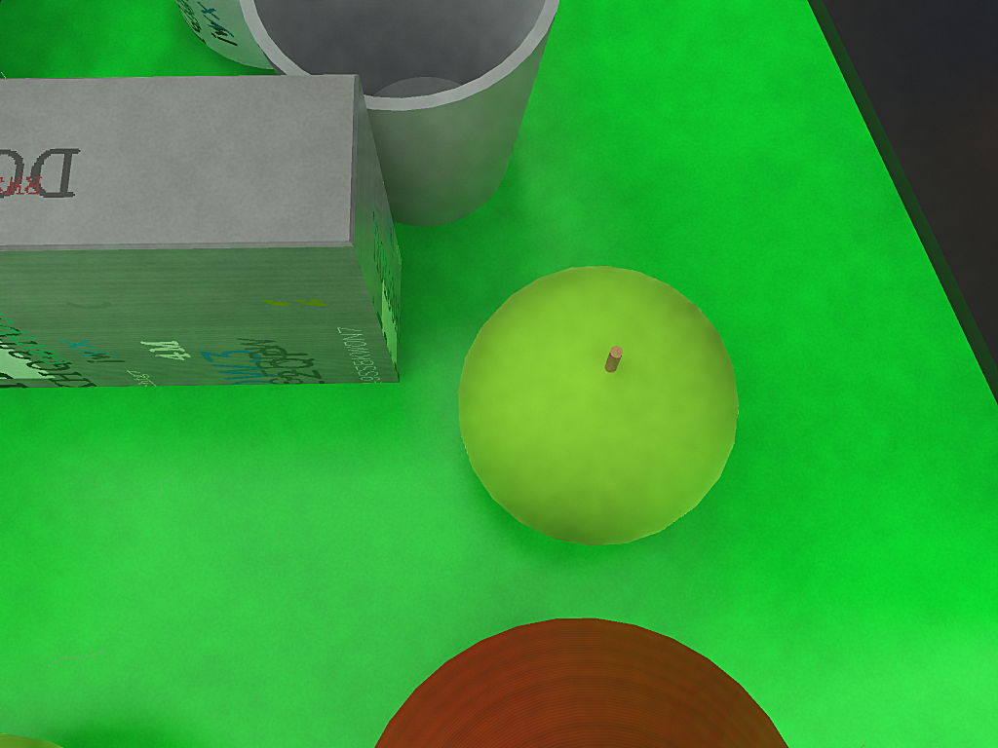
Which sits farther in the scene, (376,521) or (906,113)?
(906,113)

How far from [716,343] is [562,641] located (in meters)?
0.10

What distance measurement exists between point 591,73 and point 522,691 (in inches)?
8.51

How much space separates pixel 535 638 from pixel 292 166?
100mm

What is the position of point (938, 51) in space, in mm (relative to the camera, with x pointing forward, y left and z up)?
(287, -130, 96)

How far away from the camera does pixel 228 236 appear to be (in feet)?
0.58

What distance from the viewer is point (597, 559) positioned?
0.25 metres

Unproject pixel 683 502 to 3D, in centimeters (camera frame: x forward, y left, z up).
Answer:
(21.3, -4.0, -2.8)

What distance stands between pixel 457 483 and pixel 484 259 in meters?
0.07

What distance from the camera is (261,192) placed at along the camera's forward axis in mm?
181

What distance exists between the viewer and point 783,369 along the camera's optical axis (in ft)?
0.87

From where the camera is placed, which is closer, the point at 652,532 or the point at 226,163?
the point at 226,163

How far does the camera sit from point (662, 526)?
0.22 m

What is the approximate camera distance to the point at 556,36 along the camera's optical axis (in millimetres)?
297

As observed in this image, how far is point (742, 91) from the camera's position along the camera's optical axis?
29.2 centimetres

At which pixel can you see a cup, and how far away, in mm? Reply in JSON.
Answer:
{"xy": [420, 56], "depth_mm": 280}

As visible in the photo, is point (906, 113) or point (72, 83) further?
point (906, 113)

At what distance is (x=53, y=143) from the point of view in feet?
0.60
